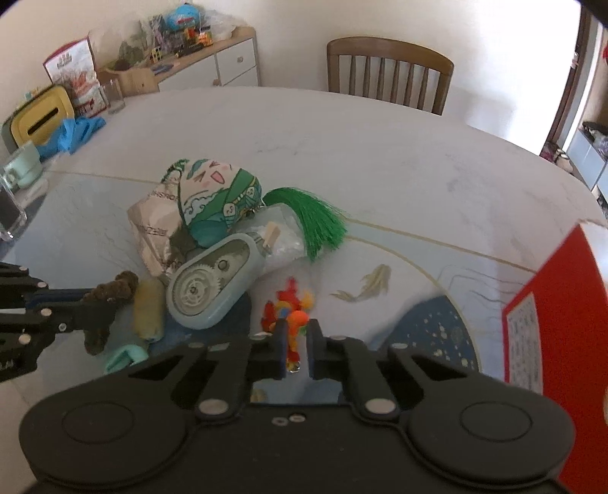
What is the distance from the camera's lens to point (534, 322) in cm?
13.6

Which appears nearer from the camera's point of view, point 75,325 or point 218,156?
point 75,325

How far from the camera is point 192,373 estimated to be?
0.240 ft

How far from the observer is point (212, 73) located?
743 mm

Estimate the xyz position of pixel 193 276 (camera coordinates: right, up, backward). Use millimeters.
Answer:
(-76, -12, -194)

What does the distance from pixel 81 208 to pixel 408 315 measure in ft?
1.307

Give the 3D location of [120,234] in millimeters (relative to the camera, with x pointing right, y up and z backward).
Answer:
(-189, 27, -257)

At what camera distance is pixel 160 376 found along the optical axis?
74 mm

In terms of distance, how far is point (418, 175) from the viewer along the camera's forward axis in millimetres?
289

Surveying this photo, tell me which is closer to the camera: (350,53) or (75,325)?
(75,325)

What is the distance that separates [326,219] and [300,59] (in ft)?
3.468

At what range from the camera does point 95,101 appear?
0.497 metres

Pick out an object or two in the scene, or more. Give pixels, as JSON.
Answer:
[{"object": "red keychain toy", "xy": [291, 308]}]

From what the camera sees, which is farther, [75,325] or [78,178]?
[78,178]

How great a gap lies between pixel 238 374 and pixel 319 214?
6.32 inches

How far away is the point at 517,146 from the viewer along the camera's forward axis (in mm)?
345

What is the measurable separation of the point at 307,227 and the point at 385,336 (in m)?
0.097

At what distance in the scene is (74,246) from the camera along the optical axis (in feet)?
0.828
